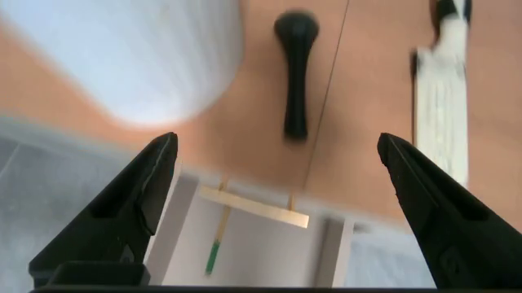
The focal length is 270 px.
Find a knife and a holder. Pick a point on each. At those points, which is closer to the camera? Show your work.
Knife: at (445, 106), depth ≈ 21.5 cm
Holder: at (155, 56), depth ≈ 17.2 cm
Comparison: 17.2 < 21.5
Answer: holder
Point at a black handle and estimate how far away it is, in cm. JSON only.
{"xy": [294, 73], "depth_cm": 22.7}
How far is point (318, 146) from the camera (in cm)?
21.2
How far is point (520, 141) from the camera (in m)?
0.22
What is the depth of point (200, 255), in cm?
60.0
